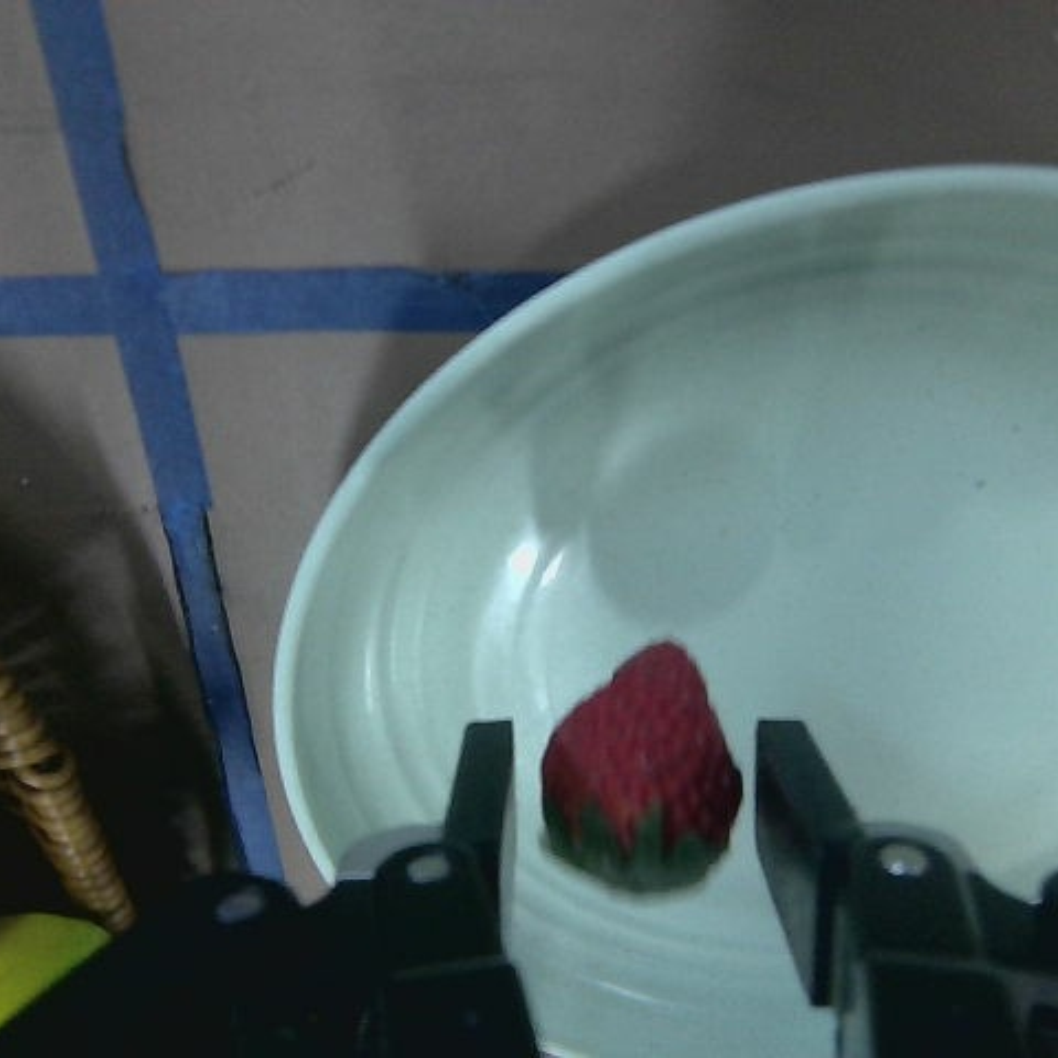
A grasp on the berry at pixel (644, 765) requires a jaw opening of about 3 centimeters.
